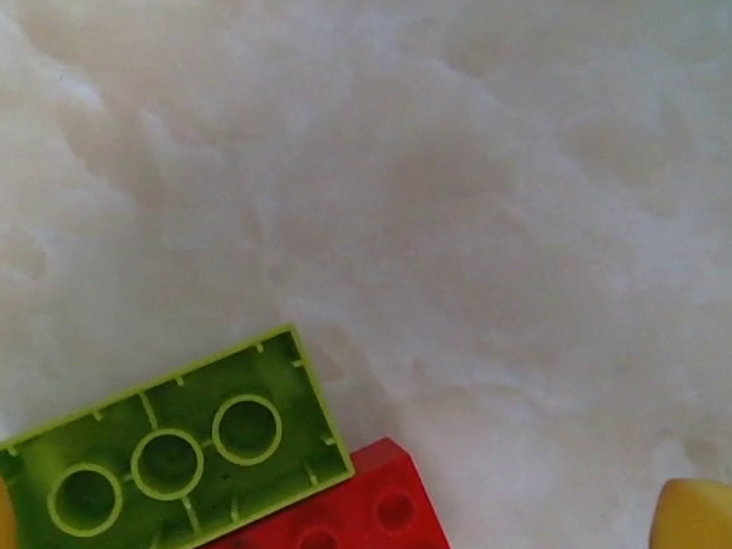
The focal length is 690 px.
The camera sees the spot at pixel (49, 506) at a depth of 4.7 inches.
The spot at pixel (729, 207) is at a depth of 6.9 inches.
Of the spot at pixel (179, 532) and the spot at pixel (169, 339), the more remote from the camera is the spot at pixel (169, 339).
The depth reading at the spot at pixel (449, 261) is 6.3 inches.
